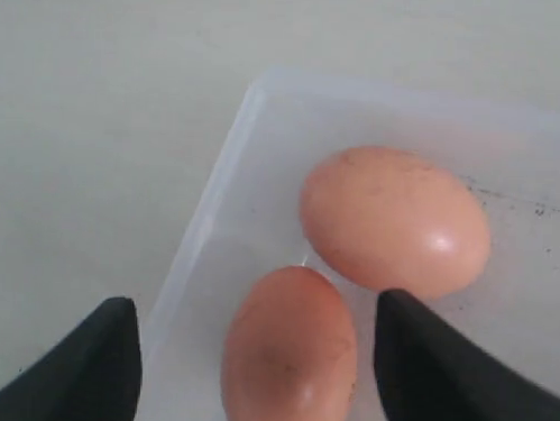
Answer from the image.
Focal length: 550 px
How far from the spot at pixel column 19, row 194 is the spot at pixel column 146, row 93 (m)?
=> They're about 0.107 m apart.
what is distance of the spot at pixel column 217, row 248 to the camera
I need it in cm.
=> 23.4 cm.
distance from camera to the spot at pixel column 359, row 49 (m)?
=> It's 0.228 m away.
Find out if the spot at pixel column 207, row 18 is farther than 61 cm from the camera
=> no
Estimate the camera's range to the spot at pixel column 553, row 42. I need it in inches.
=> Somewhere near 7.4 in.
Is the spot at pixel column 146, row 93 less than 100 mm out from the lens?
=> no
